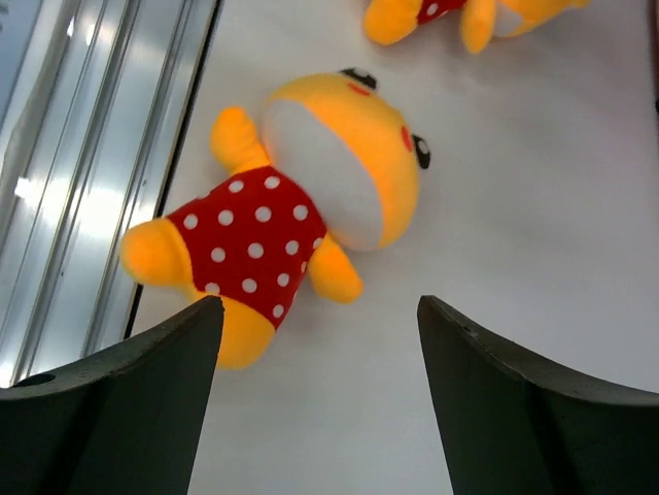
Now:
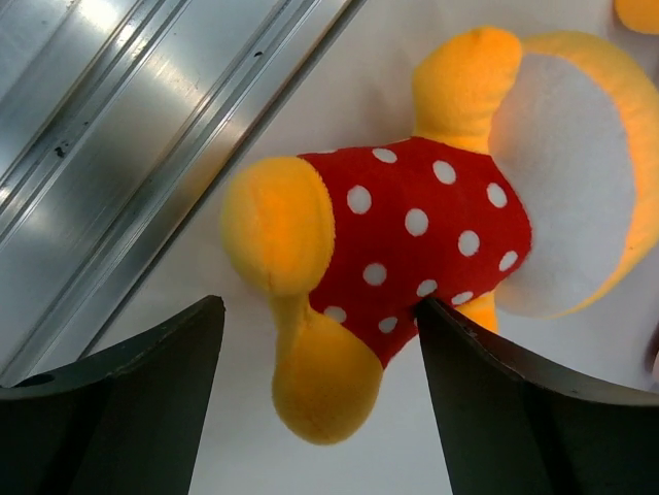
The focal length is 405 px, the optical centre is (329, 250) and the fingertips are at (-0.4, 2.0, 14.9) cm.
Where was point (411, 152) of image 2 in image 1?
[220, 185]
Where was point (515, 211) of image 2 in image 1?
[286, 184]
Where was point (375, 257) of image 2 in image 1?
[213, 245]
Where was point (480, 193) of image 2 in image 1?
[260, 186]
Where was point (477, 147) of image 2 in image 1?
[260, 163]
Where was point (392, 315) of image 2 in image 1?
[247, 277]
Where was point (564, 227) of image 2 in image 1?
[318, 177]
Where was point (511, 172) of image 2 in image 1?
[280, 165]
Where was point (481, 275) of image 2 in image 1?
[288, 228]
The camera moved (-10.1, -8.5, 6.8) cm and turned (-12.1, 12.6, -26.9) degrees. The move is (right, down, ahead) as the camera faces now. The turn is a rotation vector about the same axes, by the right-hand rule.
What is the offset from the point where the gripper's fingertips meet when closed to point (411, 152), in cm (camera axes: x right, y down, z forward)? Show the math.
Same point in image 1: (220, 185)
Lens distortion: small
Without the rotation = (220, 185) rotated by (12.1, -12.6, 26.9) degrees = (179, 13)
Shift in x = 179 - 411 = -232 px
Pixels from centre = 179 - 329 = -150 px
Depth = (focal length · move right - pixels from centre · move ahead) / shift = (405 · (-10.1) - (-150) · 6.8) / (-232) = (-4090.5 - (-1020)) / (-232) = -3070.5 / (-232) = 13.2 cm
Right of the camera = (x - centre x) · depth / focal length = (411 - 329) · 13.2 / 405 = 2.7 cm
Down from the camera = (y - centre y) · depth / focal length = (152 - 250) · 13.2 / 405 = -3.2 cm
Offset = (right, down, depth) - fingertips = (2.7, -3.2, 13.2) - (-0.4, 2.0, 14.9) = (3.1, -5.2, -1.7) cm
Between the fingers? no
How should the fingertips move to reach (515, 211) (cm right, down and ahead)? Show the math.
Same point in image 1: (286, 184)
Lens distortion: small
Without the rotation = (286, 184) rotated by (12.1, -12.6, 26.9) degrees = (250, 54)
Shift in x = 250 - 515 = -265 px
Pixels from centre = 250 - 329 = -79 px
Depth = (focal length · move right - pixels from centre · move ahead) / shift = (405 · (-10.1) - (-79) · 6.8) / (-265) = (-4090.5 - (-537.2)) / (-265) = -3553.3 / (-265) = 13.4 cm
Right of the camera = (x - centre x) · depth / focal length = (515 - 329) · 13.4 / 405 = 6.2 cm
Down from the camera = (y - centre y) · depth / focal length = (211 - 250) · 13.4 / 405 = -1.3 cm
Offset = (right, down, depth) - fingertips = (6.2, -1.3, 13.4) - (-0.4, 2.0, 14.9) = (6.6, -3.3, -1.5) cm
Between the fingers? no
